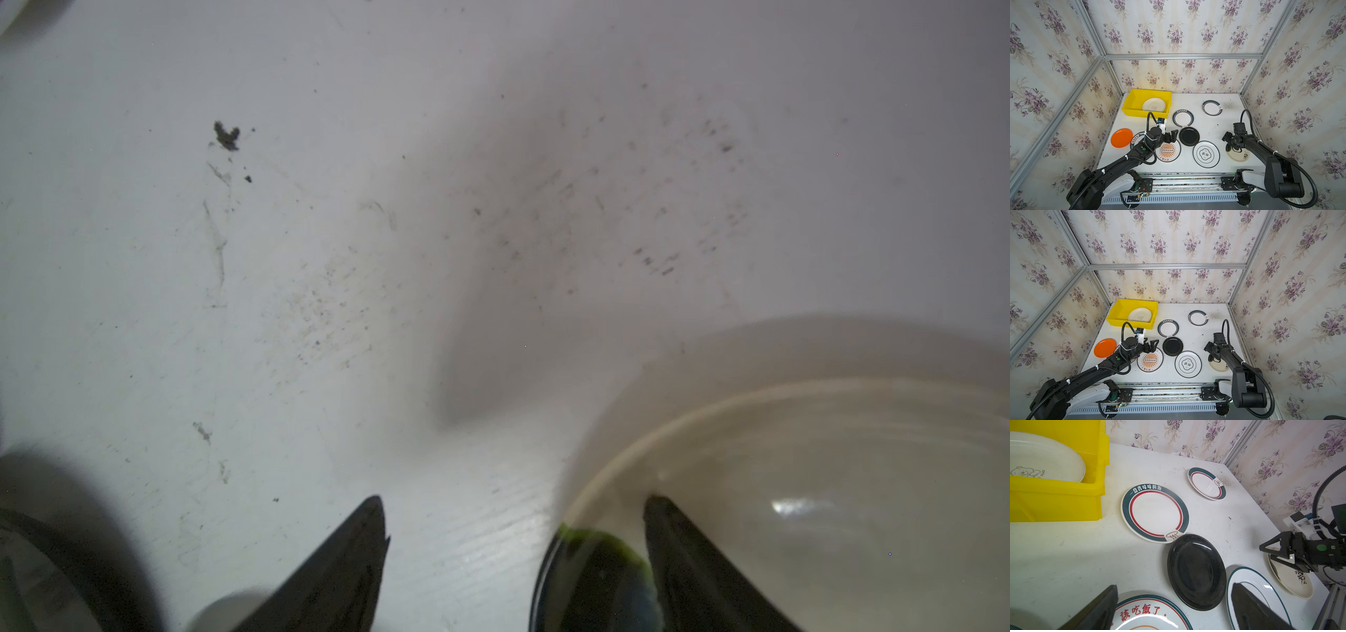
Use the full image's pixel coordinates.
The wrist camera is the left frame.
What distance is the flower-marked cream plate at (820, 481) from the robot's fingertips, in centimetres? That's about 7.9cm.
